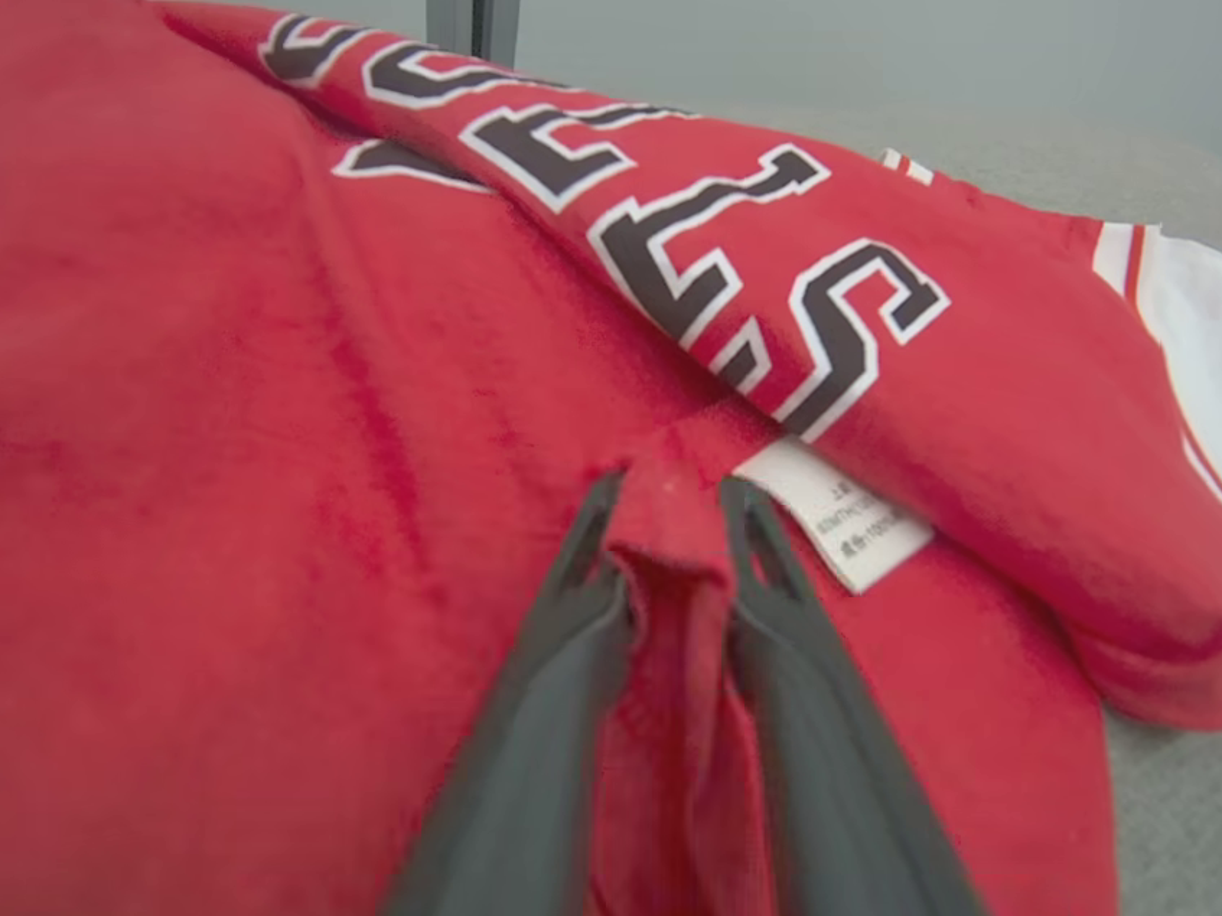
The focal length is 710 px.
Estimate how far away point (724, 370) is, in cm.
12.0
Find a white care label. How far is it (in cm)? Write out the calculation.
Position in the image: (867, 537)
Edge pixels: (776, 442), (897, 566)
Span in the image = √((897 − 776)² + (566 − 442)²) = 173 px
Physical span ≈ 2.8 cm
Distance from the camera = focal length × physical span ÷ span in the image = 710 × 2.8 ÷ 173 = 11.5 cm
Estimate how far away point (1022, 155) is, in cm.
29.4
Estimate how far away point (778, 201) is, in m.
0.131
